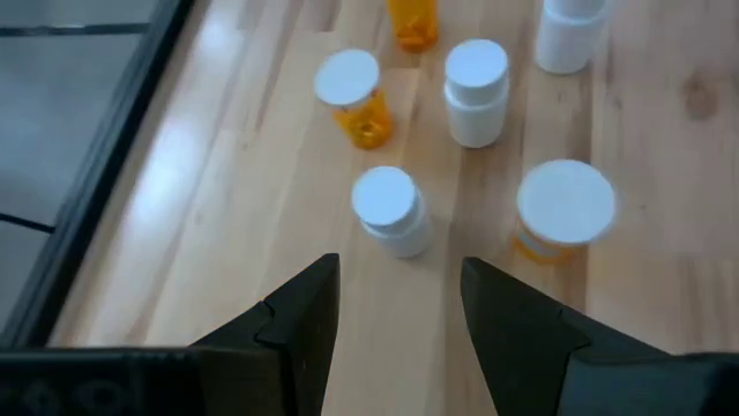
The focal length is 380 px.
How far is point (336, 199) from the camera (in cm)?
29.6
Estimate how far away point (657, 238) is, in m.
0.229
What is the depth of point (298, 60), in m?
0.356
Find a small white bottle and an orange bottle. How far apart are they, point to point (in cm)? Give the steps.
Small white bottle: at (388, 202), depth ≈ 20.7 cm
Orange bottle: at (422, 41), depth ≈ 31.7 cm
Offset in the image plane ≈ 14.4 cm
Depth offset = 31.7 − 20.7 = 11.0 cm
Straight-line distance = √(offset in the image plane² + depth offset²) = √(14.4² + 11.0²) = 18.1 cm
